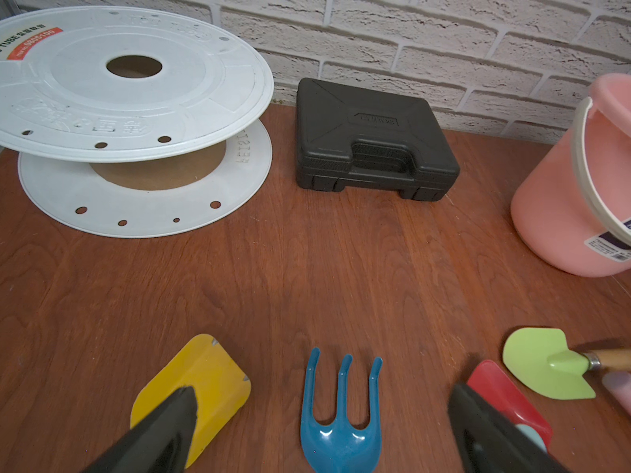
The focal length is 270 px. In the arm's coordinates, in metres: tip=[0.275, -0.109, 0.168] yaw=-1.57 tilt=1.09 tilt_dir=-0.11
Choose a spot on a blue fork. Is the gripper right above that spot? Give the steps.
Blue fork: at (341, 449)
Going straight down, the gripper lands at: (284, 419)
Error right in the image ≈ 0.049 m
Error up in the image ≈ -0.020 m
Image right, in the arm's axes = (cos(yaw), sin(yaw)) = (cos(-1.57), sin(-1.57)) = (0.001, -1.000)
Image up, in the arm's axes = (-sin(yaw), cos(yaw)) = (1.000, 0.001)
Move = error right × image right + error up × image up = 0.049 × (0.001, -1.000) + (-0.020) × (1.000, 0.001) = (-0.020, -0.049) m
Goal = tip + move = (0.275, -0.109) + (-0.020, -0.049) = (0.255, -0.158) m
Length of the move = √((-0.020)² + (-0.049)²) = 0.053 m
Lined up (within 0.02 m)? 0.053 ≥ 0.02, so no
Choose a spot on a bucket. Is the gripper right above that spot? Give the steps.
Bucket: at (609, 205)
Going straight down, the gripper lands at: (284, 419)
Error right in the image ≈ 0.328 m
Error up in the image ≈ 0.183 m
Image right, in the arm's axes = (cos(yaw), sin(yaw)) = (cos(-1.57), sin(-1.57)) = (0.001, -1.000)
Image up, in the arm's axes = (-sin(yaw), cos(yaw)) = (1.000, 0.001)
Move = error right × image right + error up × image up = 0.328 × (0.001, -1.000) + 0.183 × (1.000, 0.001) = (0.183, -0.328) m
Goal = tip + move = (0.275, -0.109) + (0.183, -0.328) = (0.458, -0.437) m
Length of the move = √(0.183² + (-0.328)²) = 0.376 m
Lined up (within 0.02 m)? 0.376 ≥ 0.02, so no
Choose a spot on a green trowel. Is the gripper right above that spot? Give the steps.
Green trowel: at (538, 357)
Going straight down, the gripper lands at: (284, 419)
Error right in the image ≈ 0.285 m
Error up in the image ≈ 0.059 m
Image right, in the arm's axes = (cos(yaw), sin(yaw)) = (cos(-1.57), sin(-1.57)) = (0.001, -1.000)
Image up, in the arm's axes = (-sin(yaw), cos(yaw)) = (1.000, 0.001)
Move = error right × image right + error up × image up = 0.285 × (0.001, -1.000) + 0.059 × (1.000, 0.001) = (0.059, -0.285) m
Goal = tip + move = (0.275, -0.109) + (0.059, -0.285) = (0.334, -0.394) m
Length of the move = √(0.059² + (-0.285)²) = 0.291 m
Lined up (within 0.02 m)? 0.291 ≥ 0.02, so no
